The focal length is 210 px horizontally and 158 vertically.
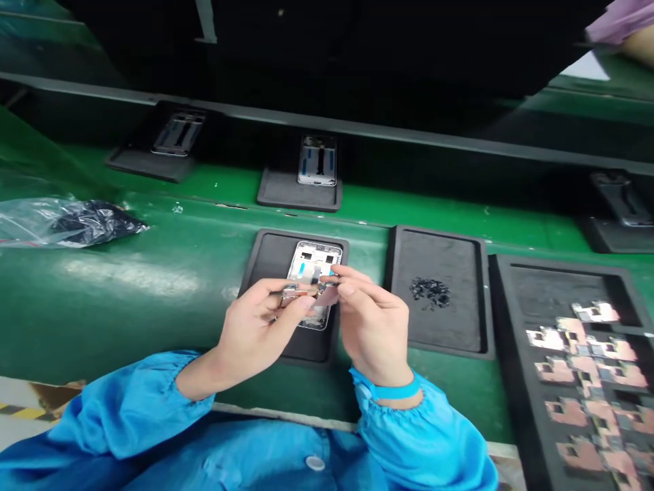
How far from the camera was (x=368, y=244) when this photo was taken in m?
0.413

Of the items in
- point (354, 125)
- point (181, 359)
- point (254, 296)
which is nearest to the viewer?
point (254, 296)

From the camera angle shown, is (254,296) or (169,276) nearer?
(254,296)

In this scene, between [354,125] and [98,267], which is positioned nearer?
[98,267]

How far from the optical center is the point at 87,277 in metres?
0.270

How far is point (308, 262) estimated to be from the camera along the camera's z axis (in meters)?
0.354

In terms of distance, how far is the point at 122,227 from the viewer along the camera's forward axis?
0.281m

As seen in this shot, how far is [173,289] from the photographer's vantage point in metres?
0.300

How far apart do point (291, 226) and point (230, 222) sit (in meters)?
0.111

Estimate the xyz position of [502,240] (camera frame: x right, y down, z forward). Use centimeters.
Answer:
(33.5, -1.6, 51.3)

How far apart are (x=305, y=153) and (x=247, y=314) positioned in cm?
42.1

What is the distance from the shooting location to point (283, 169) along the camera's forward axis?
0.408 metres

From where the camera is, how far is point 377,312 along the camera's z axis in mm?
223

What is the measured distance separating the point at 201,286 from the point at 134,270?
0.120 metres

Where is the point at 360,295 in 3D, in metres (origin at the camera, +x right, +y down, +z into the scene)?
(0.030, 0.064, 0.218)

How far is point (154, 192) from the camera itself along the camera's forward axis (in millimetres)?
334

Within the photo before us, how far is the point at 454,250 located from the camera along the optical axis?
17.34 inches

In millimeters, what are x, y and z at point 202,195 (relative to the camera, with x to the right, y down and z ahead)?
(-235, -128, 359)

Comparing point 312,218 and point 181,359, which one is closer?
point 181,359

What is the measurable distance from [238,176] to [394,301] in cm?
37.8

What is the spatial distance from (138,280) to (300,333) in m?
0.282

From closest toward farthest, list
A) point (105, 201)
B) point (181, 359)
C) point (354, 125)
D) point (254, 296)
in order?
1. point (254, 296)
2. point (181, 359)
3. point (105, 201)
4. point (354, 125)

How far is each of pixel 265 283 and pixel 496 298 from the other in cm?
40.5
